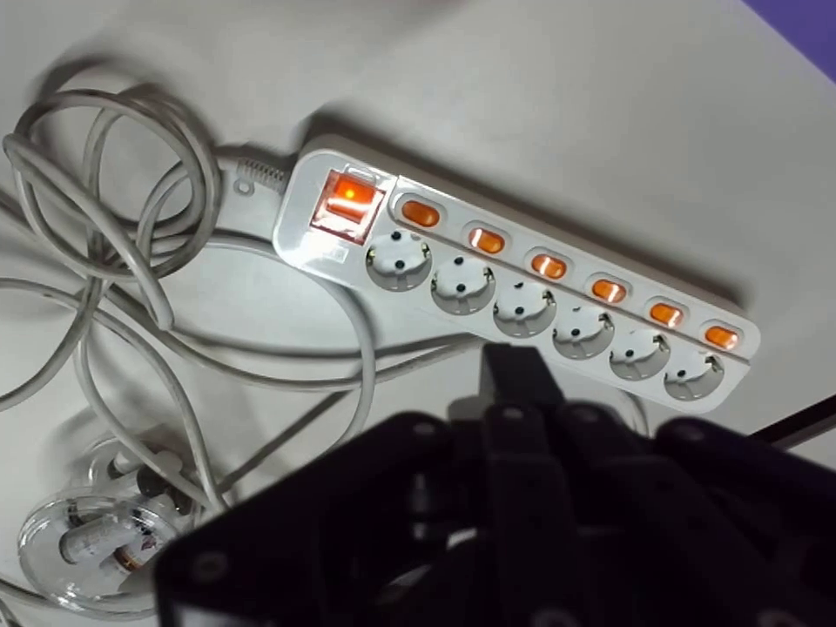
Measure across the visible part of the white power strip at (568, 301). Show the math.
Actual size ≈ 31.3 cm
Edges: (286, 190), (746, 372)
Size in the image = √((746 − 286)² + (372 − 190)²) = 495 px
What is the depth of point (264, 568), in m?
0.086
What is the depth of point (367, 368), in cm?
43.3
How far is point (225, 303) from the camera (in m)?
0.428
